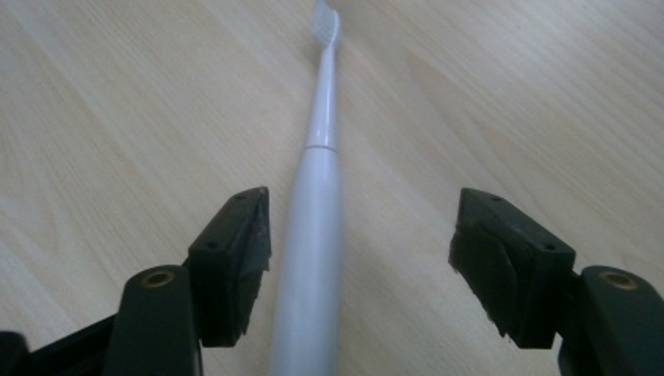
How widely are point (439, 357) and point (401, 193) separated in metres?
0.07

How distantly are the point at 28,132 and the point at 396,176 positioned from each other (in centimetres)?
18.2

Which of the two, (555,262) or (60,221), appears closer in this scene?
(555,262)

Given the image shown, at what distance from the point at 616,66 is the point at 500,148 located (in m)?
0.09

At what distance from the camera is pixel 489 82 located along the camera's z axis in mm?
187

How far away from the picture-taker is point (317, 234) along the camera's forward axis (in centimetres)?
14.1

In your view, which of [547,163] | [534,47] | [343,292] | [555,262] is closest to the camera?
[555,262]

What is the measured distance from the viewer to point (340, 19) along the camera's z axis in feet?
0.63

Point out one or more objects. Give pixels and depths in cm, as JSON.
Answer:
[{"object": "toothbrush", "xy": [313, 235], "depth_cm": 14.0}]

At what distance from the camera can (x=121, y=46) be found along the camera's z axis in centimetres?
18.2

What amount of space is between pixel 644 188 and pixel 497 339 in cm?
11.3

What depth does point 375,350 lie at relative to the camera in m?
0.15

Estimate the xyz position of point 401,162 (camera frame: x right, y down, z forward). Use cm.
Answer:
(3.5, -1.3, 17.1)

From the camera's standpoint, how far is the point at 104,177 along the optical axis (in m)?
0.16

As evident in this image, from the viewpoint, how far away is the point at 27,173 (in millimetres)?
160

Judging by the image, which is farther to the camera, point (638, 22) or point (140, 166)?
point (638, 22)

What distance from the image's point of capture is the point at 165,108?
172mm

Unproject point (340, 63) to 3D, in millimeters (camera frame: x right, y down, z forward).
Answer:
(5, -68, 185)
